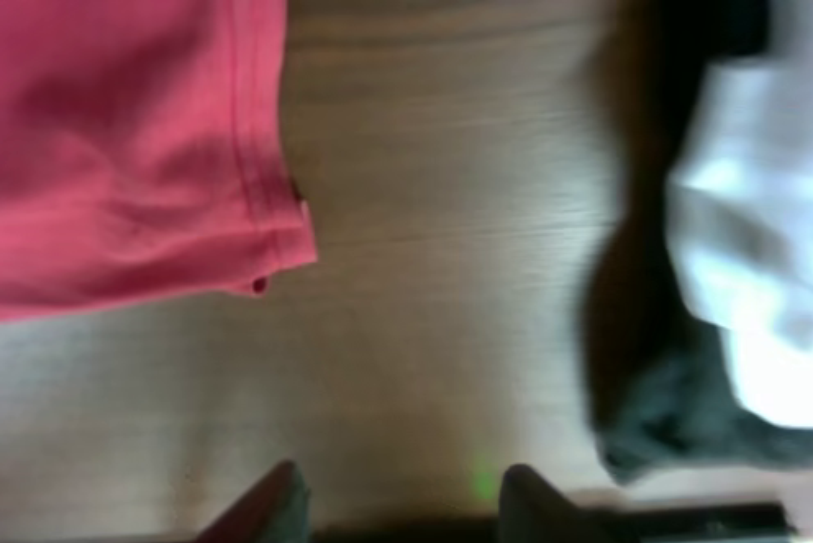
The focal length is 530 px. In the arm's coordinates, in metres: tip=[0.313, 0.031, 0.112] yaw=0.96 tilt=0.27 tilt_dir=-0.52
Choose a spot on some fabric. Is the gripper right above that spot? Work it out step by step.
Fabric: pixel (87, 191)
Going straight down, the gripper lands at: (395, 168)
Gap right in the image ~ -0.112 m
Gap up in the image ~ -0.006 m
Image right, in the arm's axes = (cos(yaw), sin(yaw)) = (cos(0.96), sin(0.96)) = (0.574, 0.819)
Image up, in the arm's axes = (-sin(yaw), cos(yaw)) = (-0.819, 0.574)
Move = gap right * image right + gap up * image up = -0.112 * (0.574, 0.819) + (-0.006) * (-0.819, 0.574) = (-0.059, -0.095) m
Goal = tip + move = (0.313, 0.031) + (-0.059, -0.095) = (0.254, -0.064) m
Distance to move = sqrt((-0.059)**2 + (-0.095)**2) = 0.112 m
Lined up (within 0.02 m)? 0.112 >= 0.02, so no
